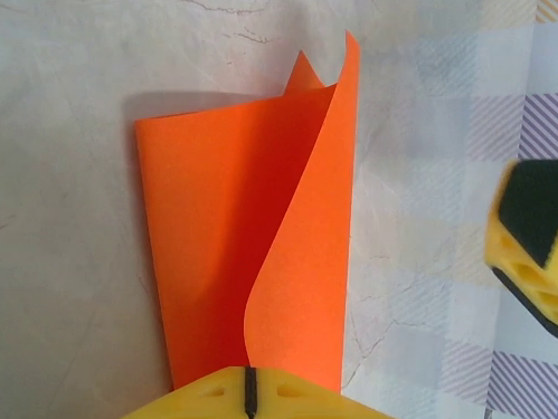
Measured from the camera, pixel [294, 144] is 10.4 cm away.
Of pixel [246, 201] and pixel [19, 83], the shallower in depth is pixel [19, 83].
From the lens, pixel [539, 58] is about 60.0 cm away.
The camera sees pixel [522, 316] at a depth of 61.9 cm.
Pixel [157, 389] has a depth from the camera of 8.9 cm.
